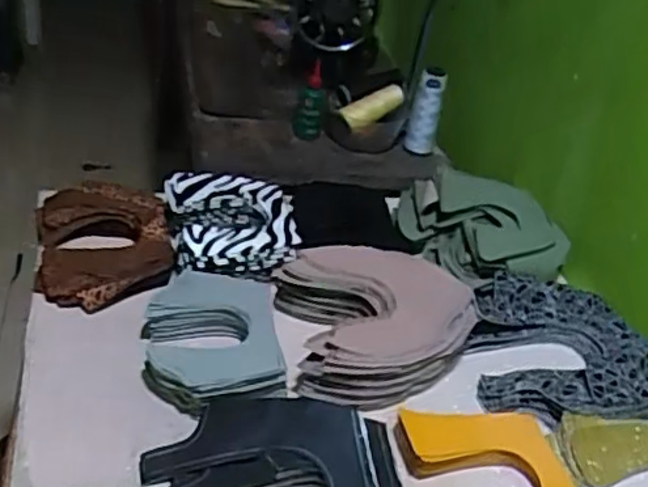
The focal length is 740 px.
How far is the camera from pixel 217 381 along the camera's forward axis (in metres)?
0.640

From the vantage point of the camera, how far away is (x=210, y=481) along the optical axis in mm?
572

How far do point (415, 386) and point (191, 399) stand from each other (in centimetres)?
20.5

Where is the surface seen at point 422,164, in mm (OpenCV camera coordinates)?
(147, -118, 1109)

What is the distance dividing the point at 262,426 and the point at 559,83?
0.562 metres

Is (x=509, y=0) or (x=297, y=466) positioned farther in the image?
(x=509, y=0)

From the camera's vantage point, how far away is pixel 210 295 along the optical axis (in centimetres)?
71.2

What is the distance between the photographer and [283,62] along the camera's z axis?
4.053 feet

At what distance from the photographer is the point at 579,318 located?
78.1 cm

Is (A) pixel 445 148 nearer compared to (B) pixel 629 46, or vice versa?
(B) pixel 629 46

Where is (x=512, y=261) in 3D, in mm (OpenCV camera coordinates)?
(202, 19, 797)

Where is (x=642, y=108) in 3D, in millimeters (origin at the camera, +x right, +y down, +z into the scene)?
(339, -144, 791)

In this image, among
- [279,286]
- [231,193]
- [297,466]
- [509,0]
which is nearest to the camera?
[297,466]

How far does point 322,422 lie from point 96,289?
277 millimetres

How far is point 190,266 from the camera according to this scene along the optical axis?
0.745 metres

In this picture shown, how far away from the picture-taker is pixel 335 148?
1.085m

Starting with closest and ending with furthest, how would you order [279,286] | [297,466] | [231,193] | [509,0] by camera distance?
[297,466], [279,286], [231,193], [509,0]

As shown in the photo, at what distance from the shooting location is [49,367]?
2.139ft

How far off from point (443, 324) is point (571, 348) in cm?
17.0

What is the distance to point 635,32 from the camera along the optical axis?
78.7 cm

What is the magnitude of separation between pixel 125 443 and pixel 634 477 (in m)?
0.430

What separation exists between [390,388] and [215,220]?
0.286 m

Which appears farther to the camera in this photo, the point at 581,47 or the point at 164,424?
the point at 581,47
